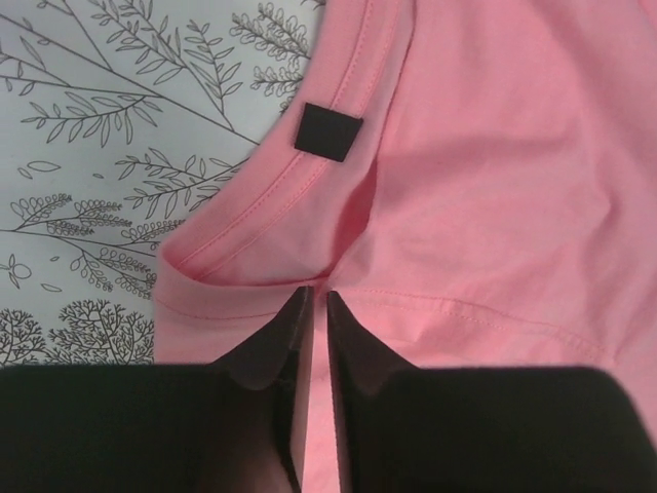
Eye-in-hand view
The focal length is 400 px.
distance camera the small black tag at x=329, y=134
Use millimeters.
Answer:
Around 138 mm
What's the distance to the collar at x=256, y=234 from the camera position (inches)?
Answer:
Around 5.9 in
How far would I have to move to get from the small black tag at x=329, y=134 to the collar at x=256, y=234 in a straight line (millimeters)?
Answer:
Around 45 mm
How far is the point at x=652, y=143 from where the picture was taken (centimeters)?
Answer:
Around 16.0 cm
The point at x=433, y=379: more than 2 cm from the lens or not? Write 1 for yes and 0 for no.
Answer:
1
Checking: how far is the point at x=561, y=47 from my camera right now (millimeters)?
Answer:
Around 142 mm
